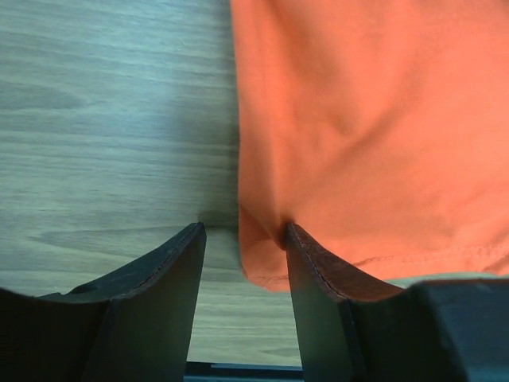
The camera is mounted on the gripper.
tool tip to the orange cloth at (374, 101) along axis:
0.9 inches
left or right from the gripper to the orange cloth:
Right
